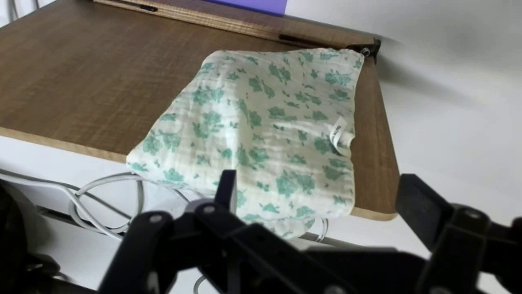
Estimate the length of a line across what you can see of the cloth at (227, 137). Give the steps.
Actual size ≈ 15.4 cm
Opposite edges: (149, 132), (348, 145)
Apparent size = √((348 - 149)² + (145 - 132)²) = 199 px
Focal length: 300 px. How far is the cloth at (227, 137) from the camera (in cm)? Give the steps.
Distance = focal length × actual size / apparent size = 300 × 15.4 / 199 = 23.2 cm
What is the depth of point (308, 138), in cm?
23.5
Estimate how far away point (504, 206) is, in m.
0.473
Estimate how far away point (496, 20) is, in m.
0.374
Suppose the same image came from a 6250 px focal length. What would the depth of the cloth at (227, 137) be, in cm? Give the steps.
Distance = focal length × actual size / apparent size = 6250 × 15.4 / 199 = 483.7 cm
